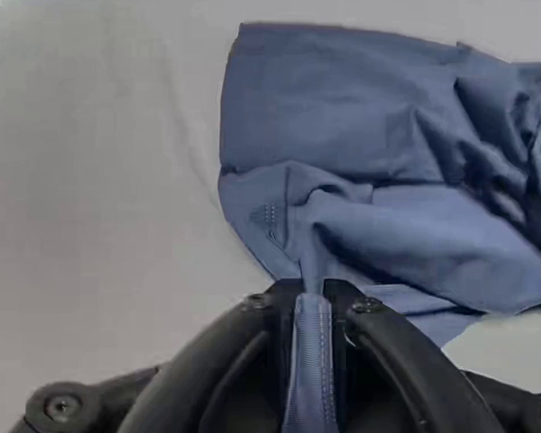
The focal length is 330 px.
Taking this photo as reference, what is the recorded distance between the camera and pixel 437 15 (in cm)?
27.9

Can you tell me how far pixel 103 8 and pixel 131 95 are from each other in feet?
0.637

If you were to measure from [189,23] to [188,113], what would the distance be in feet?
0.433

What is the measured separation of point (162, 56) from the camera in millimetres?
242

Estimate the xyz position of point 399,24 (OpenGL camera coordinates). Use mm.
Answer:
(126, 189, -266)

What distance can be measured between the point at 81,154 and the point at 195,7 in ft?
0.666

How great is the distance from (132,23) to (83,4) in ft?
0.422

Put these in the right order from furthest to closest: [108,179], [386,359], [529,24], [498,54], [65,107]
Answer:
[529,24] → [498,54] → [65,107] → [108,179] → [386,359]

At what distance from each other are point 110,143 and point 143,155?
30 mm

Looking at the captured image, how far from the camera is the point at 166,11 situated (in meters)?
0.283

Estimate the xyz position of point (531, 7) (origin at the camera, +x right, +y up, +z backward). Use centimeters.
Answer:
(41.7, 32.0, -32.5)

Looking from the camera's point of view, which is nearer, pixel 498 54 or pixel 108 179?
pixel 108 179

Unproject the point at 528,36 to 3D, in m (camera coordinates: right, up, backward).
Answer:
(0.321, 0.212, -0.271)

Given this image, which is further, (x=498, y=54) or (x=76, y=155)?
(x=498, y=54)

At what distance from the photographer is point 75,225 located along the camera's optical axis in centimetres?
16.9

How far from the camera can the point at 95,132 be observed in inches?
7.96

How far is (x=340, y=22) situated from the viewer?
0.263m

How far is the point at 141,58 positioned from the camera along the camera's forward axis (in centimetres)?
24.3

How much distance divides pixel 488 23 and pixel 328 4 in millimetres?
204

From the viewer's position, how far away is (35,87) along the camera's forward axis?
0.765 ft

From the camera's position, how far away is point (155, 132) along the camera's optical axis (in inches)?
7.85

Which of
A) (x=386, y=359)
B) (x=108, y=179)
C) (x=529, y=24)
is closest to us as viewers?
(x=386, y=359)
